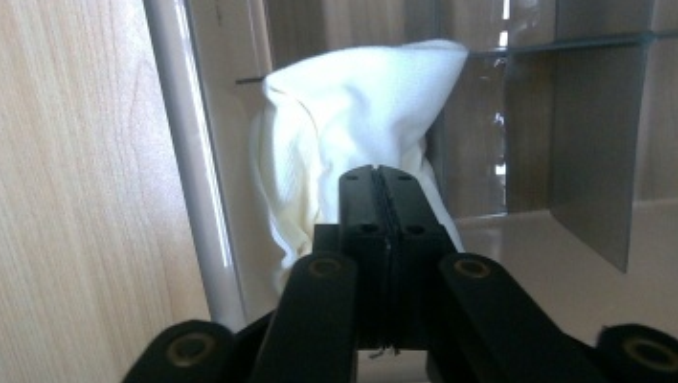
**Depth reading at the surface at column 175, row 106 in centimetres?**
9.1

**What's the range from the camera to the surface at column 588, row 71 in centimetres?**
15.0

**From this vantage point, how far off is the surface at column 27, row 198 in centimetres?**
17.8

**Give me the depth of the surface at column 585, row 54. Answer in centimetres.**
15.0

**What distance is the surface at column 657, row 326 from the camera at in centimetres?**
11.3

**Is the surface at column 106, row 320 nearer the camera than the surface at column 25, row 69, or is it the reverse?**
surface at column 25, row 69

